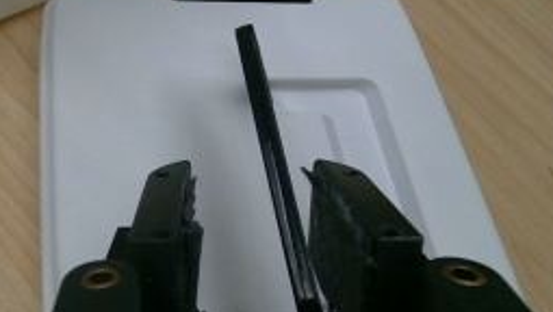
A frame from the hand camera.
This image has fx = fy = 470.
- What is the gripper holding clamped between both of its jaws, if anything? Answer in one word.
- Nothing
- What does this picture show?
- Two black gripper jaws are open on either side of a thin black object, above a white panel on a wood-look surface.
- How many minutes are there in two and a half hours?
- There are 150 minutes in two and a half hours.
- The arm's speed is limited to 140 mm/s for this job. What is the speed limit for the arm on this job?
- 140 mm/s
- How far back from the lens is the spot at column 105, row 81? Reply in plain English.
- Measured from the camera, the spot at column 105, row 81 is 7.3 in away.
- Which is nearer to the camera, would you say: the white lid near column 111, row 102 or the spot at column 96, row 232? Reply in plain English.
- Between the white lid near column 111, row 102 and the spot at column 96, row 232, the lens is nearest to the spot at column 96, row 232.
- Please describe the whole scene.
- A large white panel with rounded corners and a molded recessed shape lies on a light wood-look surface. A long, thin black object runs down the middle of the view, between two black gripper jaws at the bottom. Part of a dark strip shows at the top edge.
